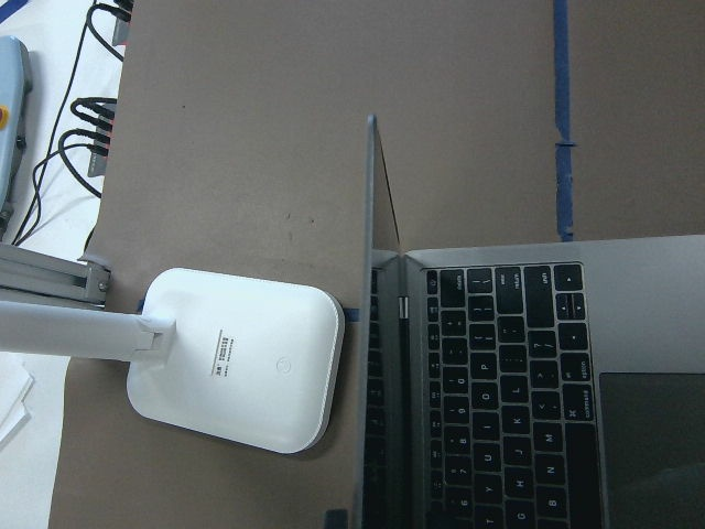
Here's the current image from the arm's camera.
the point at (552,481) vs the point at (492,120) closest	the point at (552,481)
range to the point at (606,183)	0.346 m
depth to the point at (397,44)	0.421 m
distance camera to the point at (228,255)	0.429 m
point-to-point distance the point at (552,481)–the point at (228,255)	0.291 m
